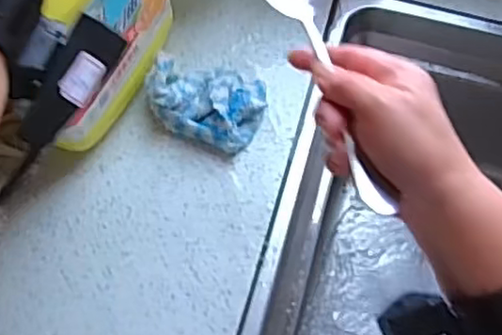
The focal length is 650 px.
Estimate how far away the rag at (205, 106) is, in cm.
61.2
